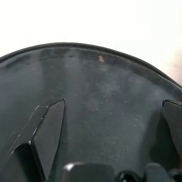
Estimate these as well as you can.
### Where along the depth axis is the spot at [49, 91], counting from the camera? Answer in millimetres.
approx. 120 millimetres

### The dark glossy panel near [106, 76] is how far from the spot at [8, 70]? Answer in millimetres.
approx. 82 millimetres

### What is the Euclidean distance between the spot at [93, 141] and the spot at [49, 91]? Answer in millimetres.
approx. 53 millimetres

